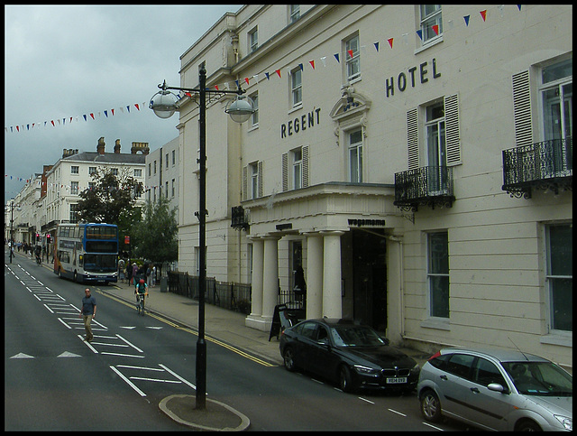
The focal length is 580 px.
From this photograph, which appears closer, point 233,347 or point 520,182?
point 520,182

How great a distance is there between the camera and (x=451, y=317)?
1642 centimetres

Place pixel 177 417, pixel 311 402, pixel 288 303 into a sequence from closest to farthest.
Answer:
pixel 177 417
pixel 311 402
pixel 288 303

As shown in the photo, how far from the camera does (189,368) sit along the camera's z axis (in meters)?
15.4

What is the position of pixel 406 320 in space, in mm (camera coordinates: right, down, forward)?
(3705, 3208, 18344)

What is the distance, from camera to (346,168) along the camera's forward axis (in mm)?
21656

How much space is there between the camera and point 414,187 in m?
17.4

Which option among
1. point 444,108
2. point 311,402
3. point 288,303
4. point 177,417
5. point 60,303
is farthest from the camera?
point 60,303

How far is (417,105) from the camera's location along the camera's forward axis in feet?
58.6

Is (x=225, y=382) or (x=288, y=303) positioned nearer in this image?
(x=225, y=382)

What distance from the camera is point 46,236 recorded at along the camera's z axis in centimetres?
7788

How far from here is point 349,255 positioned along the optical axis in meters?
22.8

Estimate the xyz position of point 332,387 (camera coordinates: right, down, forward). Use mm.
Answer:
(1026, 3978, 13672)

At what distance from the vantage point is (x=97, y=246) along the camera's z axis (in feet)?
137

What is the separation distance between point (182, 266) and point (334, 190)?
2191 centimetres

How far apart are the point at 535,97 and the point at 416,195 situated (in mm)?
4498

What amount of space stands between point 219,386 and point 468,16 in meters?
11.0

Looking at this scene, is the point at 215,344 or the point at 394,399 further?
the point at 215,344

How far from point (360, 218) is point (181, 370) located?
7097mm

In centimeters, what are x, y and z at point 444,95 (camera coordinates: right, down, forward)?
(454, -356, 1689)

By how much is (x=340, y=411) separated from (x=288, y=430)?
183cm

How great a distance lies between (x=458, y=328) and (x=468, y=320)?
0.47 meters

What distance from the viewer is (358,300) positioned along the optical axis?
22.7 meters
